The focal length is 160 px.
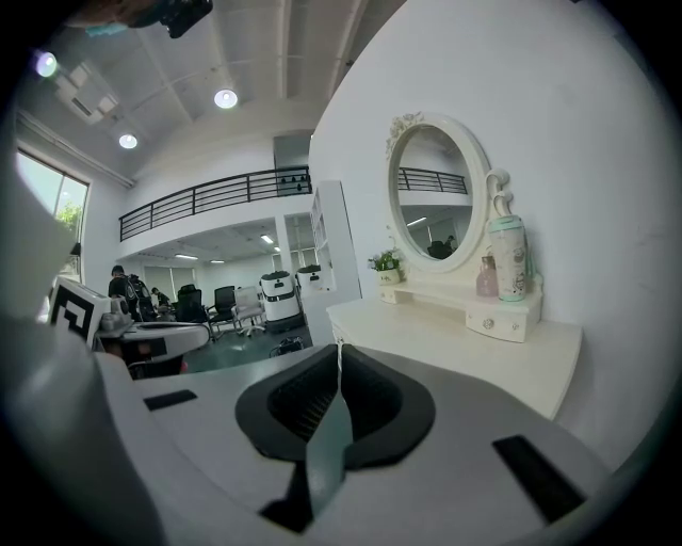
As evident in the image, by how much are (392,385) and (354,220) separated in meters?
1.469

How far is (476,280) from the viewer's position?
1.246 feet

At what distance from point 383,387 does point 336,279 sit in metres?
1.510

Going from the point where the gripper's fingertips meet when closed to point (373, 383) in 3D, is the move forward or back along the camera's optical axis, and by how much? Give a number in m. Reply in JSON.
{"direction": "back", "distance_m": 0.036}

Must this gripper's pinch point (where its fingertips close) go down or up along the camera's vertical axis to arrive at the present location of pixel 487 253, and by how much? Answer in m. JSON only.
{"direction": "up", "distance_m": 0.103}

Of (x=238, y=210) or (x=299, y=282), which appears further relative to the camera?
(x=238, y=210)

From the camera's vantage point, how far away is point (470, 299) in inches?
14.54

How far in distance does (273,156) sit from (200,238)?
2932mm

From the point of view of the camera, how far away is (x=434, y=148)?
0.481m

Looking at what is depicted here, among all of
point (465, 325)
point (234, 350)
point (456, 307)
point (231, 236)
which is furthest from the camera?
point (231, 236)

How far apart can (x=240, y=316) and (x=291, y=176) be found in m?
3.431

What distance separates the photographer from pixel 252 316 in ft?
9.309

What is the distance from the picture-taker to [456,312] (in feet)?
1.614

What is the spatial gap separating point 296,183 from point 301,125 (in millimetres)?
1757

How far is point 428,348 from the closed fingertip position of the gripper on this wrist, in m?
0.366

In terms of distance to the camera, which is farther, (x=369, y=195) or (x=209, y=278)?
(x=209, y=278)

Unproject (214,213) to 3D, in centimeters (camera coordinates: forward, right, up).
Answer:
(309.8, -300.4, 132.9)

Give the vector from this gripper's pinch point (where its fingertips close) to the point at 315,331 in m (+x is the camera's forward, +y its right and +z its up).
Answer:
(1.411, -0.254, -0.546)

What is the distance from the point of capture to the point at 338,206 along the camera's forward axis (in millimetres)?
1584

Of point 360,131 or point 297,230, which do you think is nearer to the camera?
point 360,131

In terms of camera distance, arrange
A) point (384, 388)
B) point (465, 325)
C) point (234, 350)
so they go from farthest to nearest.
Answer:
point (234, 350), point (465, 325), point (384, 388)

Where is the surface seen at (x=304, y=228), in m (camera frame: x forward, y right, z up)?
(3.997, -0.979, 1.064)

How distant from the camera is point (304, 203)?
3.537 metres

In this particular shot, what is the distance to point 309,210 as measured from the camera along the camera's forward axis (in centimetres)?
355.7

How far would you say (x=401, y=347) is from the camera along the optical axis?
1.300ft

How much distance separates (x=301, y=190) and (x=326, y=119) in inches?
89.82

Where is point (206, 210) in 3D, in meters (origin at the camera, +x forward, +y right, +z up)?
(3.040, -3.248, 1.423)
